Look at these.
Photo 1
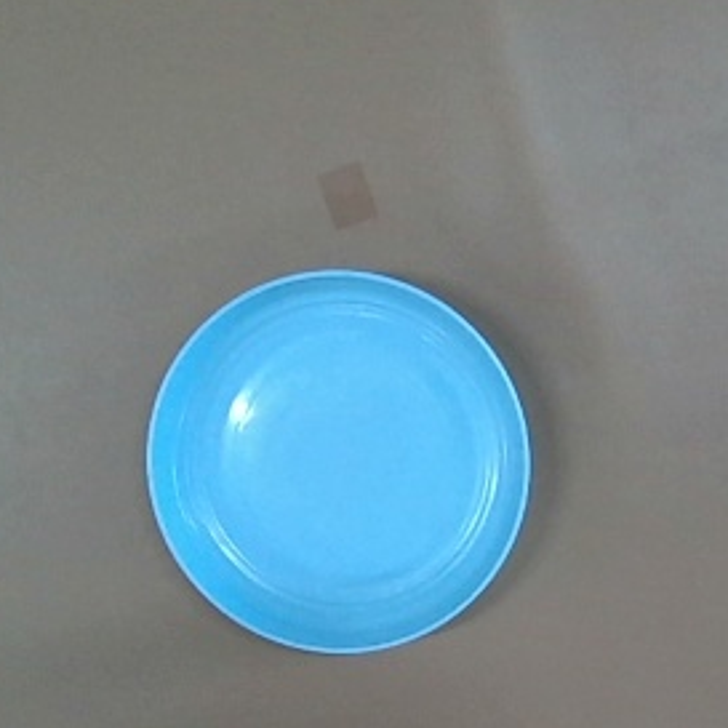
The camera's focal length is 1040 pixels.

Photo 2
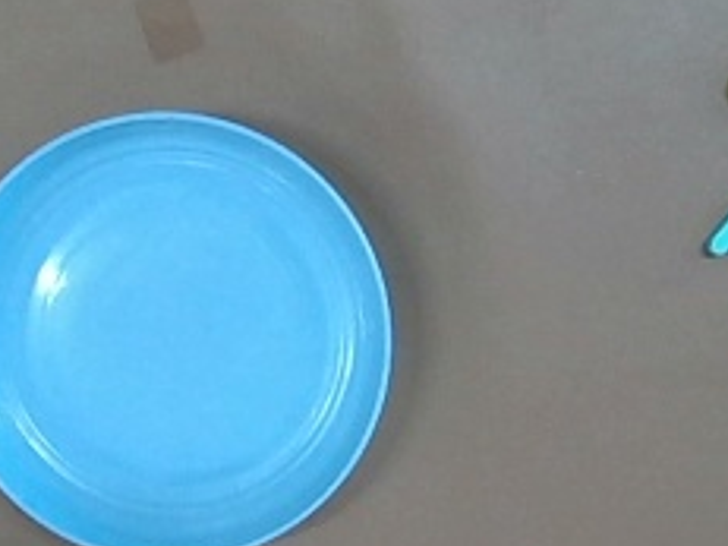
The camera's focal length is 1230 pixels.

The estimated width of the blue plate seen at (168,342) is 8 inches.
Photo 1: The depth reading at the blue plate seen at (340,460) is 22 inches.
